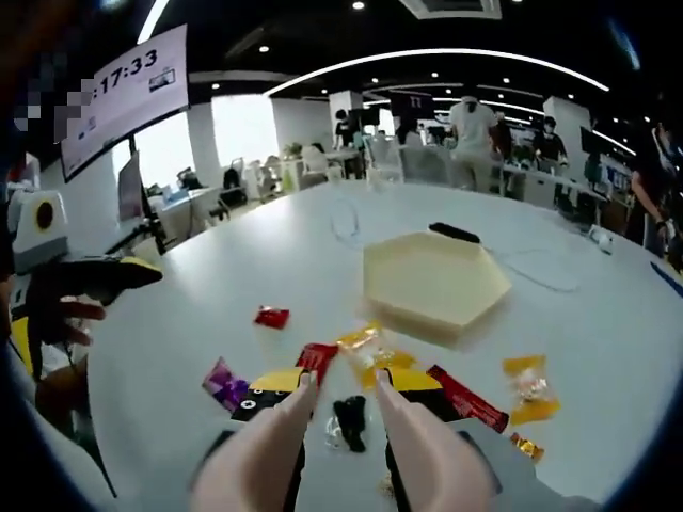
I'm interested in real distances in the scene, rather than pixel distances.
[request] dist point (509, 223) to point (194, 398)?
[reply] About 0.72 m
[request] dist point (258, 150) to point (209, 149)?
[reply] About 1.23 m
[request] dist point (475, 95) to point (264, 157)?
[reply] About 5.79 m
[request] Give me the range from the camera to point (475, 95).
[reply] About 4.01 m
